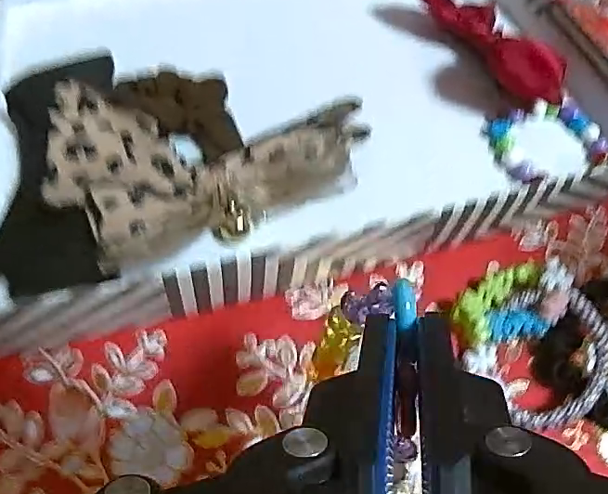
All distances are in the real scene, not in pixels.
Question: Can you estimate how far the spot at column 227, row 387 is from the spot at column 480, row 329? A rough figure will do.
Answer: 10 cm

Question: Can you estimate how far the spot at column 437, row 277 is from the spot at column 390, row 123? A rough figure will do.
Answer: 9 cm

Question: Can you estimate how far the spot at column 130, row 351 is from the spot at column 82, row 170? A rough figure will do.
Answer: 7 cm

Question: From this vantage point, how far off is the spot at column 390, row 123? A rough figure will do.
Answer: 28 cm

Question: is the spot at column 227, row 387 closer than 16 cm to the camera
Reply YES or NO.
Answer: NO

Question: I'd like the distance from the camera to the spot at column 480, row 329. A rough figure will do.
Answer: 21 cm

